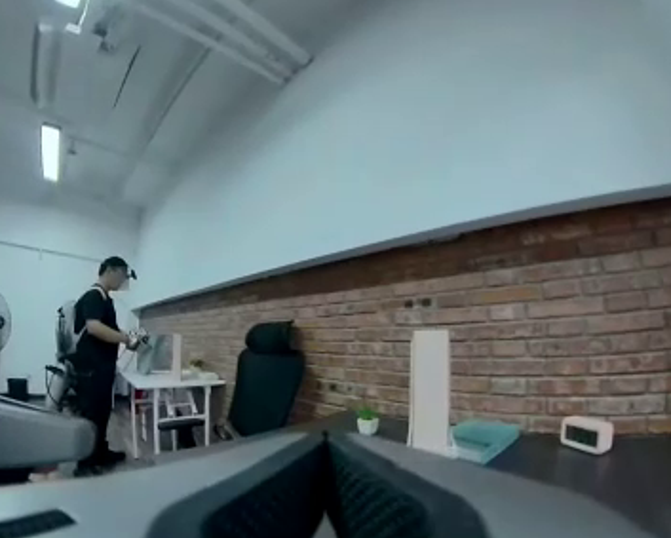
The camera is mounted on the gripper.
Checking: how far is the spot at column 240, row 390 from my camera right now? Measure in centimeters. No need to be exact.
144 centimetres
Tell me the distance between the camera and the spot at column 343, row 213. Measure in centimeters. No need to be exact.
123 centimetres
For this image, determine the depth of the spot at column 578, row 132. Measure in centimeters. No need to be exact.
67 centimetres
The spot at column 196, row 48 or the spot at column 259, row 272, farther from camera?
The spot at column 196, row 48
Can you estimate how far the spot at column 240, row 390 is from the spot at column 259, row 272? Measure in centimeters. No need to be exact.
66 centimetres
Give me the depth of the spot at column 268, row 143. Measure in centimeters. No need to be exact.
179 centimetres
